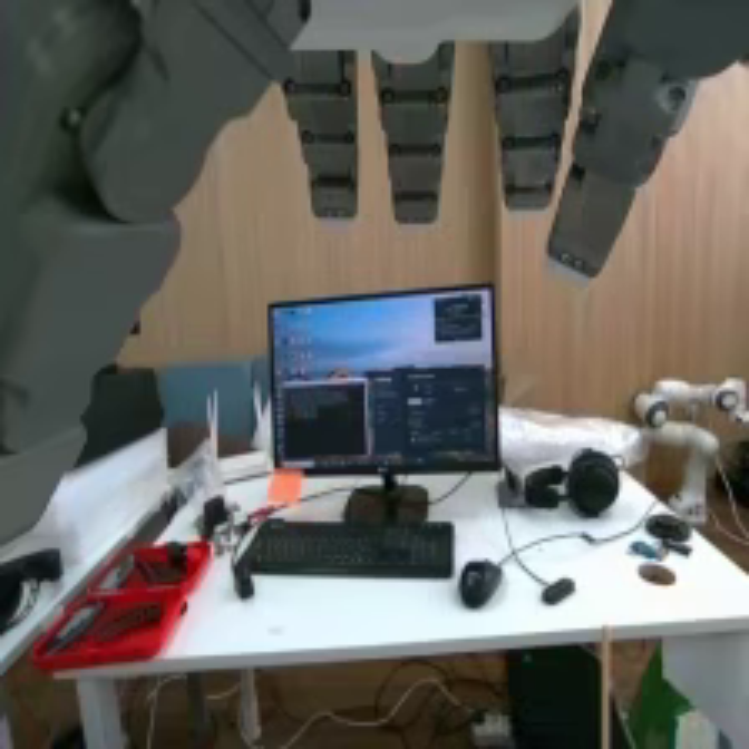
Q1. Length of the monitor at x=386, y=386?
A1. 21.1 inches.

